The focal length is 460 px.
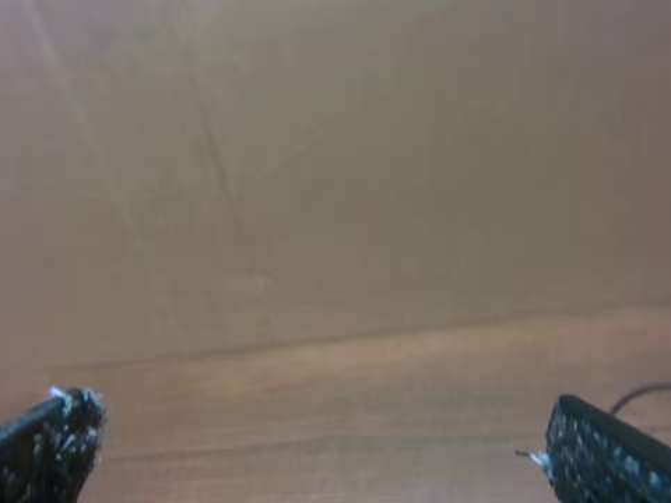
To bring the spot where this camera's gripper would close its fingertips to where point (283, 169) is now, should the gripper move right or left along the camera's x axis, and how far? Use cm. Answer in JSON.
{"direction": "left", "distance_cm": 5.8}

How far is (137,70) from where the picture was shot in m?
0.47

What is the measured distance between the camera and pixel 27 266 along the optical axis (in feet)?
1.99

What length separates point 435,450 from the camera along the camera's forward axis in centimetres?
46.2

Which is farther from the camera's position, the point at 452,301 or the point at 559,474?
the point at 452,301

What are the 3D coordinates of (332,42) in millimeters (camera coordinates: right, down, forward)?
(-4, -204, 439)

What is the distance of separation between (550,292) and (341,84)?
1.183 ft

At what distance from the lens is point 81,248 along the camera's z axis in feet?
1.92

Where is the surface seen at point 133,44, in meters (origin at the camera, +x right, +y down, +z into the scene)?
(-0.205, -0.211, 0.453)

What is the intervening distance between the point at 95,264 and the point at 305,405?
33.3 centimetres

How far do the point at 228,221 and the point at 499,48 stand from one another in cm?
34.8

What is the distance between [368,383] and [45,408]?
19.80 inches

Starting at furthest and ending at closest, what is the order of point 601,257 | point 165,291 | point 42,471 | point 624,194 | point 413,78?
point 165,291 > point 601,257 > point 624,194 > point 413,78 > point 42,471

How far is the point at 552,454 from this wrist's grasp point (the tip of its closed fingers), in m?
0.05

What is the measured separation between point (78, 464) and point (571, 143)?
0.51 metres

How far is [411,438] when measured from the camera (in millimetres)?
481

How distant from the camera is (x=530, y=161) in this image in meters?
0.48

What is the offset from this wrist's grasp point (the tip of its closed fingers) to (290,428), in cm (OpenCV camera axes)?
(-5.1, 17.1, 43.0)

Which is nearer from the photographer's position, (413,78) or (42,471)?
(42,471)

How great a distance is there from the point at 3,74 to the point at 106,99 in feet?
0.37

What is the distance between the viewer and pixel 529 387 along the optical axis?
1.644ft

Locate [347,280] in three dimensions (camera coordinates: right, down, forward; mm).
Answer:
(15, 36, 581)

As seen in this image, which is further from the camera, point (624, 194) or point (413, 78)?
point (624, 194)

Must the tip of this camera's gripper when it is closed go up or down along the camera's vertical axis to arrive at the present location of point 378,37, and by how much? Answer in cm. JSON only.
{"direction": "up", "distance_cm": 24.0}

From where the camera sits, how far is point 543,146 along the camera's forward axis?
1.563 ft

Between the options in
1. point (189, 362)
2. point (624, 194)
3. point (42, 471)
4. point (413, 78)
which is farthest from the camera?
point (189, 362)

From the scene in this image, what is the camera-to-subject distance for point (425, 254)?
0.55 meters
